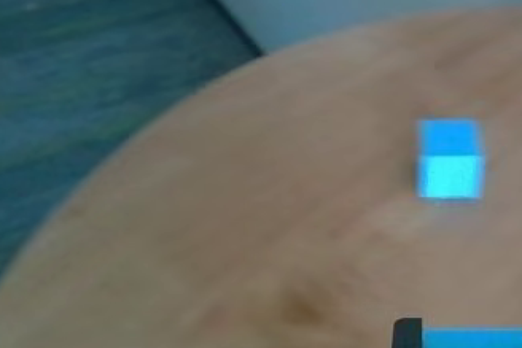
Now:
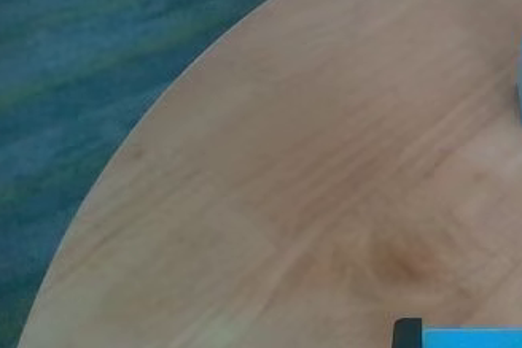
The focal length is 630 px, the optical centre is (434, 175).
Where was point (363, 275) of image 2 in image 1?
[269, 319]
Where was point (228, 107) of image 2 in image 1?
[163, 175]
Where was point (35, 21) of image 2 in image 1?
out of view
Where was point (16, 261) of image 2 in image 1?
out of view
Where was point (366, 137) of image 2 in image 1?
[283, 203]
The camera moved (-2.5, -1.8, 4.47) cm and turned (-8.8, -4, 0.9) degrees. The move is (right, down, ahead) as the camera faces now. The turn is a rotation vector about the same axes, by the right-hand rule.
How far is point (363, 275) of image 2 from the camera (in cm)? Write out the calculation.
In image 1: (269, 319)
Lens distortion: small
With the camera's turn undone = (269, 319) rotated by (8.8, 4, -0.9) degrees = (320, 221)
Parallax in y = 221 - 275 = -54 px
Pixels from centre = 221 - 175 = 46 px
Depth = (focal length × move down - pixels from centre × move ahead) / parallax = (630 × (-1.8) - 46 × 4.47) / (-54) = (-1134 - 205.62) / (-54) = -1339.62 / (-54) = 24.8 cm
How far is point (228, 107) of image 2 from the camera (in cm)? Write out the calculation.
In image 1: (163, 175)
Lens distortion: small
With the camera's turn undone = (163, 175) rotated by (8.8, 4, -0.9) degrees = (210, 83)
Parallax in y = 83 - 107 = -24 px
Pixels from centre = 83 - 175 = -92 px
Depth = (focal length × move down - pixels from centre × move ahead) / parallax = (630 × (-1.8) - (-92) × 4.47) / (-24) = (-1134 - (-411.24)) / (-24) = -722.76 / (-24) = 30.1 cm
